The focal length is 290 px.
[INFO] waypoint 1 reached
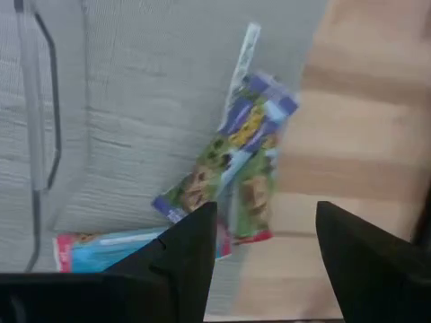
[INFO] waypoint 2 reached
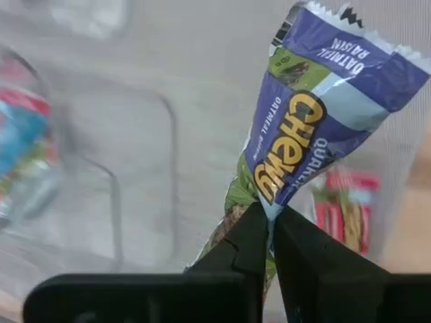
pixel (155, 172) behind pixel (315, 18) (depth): 169mm.
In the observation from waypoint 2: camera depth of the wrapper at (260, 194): 95mm.
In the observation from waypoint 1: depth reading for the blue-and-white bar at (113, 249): 253mm.
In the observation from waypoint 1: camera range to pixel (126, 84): 228mm.
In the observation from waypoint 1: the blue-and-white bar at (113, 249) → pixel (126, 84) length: 136mm.
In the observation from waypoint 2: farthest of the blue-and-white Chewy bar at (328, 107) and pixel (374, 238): Pixel (374, 238).
